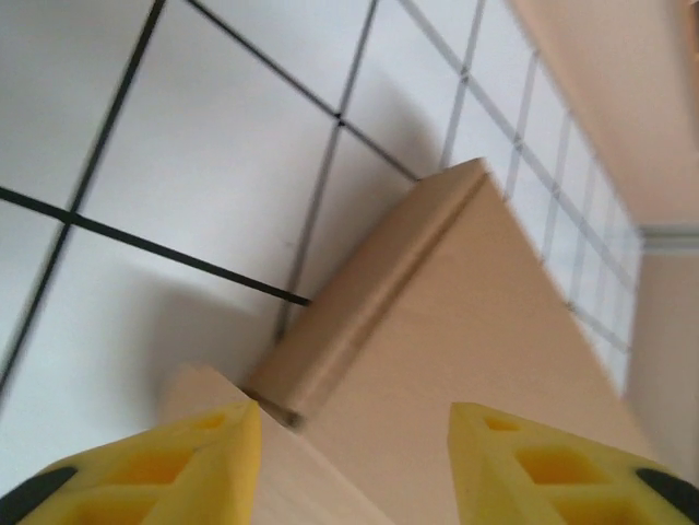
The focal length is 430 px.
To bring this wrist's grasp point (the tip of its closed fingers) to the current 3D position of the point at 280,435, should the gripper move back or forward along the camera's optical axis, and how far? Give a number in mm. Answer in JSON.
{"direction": "forward", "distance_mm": 66}

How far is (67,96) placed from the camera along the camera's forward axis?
0.479ft

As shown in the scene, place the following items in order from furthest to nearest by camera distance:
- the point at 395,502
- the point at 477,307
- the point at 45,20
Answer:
the point at 477,307 > the point at 395,502 > the point at 45,20

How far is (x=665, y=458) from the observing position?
675mm

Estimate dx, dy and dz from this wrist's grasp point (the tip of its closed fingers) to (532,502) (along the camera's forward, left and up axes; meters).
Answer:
(-0.037, -0.023, 0.003)

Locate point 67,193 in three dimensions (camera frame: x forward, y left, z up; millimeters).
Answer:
(147, 96, 25)

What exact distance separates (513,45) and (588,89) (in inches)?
6.64

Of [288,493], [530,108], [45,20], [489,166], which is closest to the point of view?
[45,20]

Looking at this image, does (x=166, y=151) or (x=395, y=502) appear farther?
(x=395, y=502)

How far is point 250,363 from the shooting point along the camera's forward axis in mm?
201

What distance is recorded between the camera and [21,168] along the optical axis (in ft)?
0.452

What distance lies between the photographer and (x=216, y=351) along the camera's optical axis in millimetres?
188

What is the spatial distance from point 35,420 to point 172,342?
0.050 metres

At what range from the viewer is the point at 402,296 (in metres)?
0.193

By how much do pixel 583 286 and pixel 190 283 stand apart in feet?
1.650

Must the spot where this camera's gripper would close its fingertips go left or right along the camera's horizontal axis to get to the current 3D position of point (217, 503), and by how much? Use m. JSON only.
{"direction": "left", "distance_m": 0.021}

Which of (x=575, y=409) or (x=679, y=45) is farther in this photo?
(x=679, y=45)

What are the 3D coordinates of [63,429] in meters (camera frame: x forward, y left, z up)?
(0.148, 0.098, -0.057)

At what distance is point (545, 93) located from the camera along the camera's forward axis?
43.0cm

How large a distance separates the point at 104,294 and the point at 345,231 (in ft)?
0.412

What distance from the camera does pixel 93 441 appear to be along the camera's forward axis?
0.509ft

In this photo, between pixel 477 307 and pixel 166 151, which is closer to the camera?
pixel 166 151

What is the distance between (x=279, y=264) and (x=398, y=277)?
5.9cm

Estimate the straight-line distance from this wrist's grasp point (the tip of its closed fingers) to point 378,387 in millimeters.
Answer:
93

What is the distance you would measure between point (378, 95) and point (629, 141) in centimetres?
46.5

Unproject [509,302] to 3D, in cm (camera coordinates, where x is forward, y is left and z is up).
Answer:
(23.6, -8.9, -2.0)

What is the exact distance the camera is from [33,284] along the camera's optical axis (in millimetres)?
141
